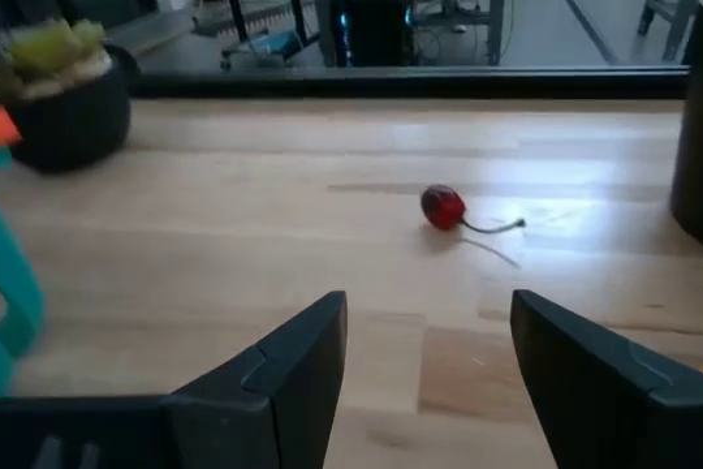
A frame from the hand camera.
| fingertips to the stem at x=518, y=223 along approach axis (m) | 0.119 |
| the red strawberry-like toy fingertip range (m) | 0.116 |
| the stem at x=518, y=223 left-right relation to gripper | right |
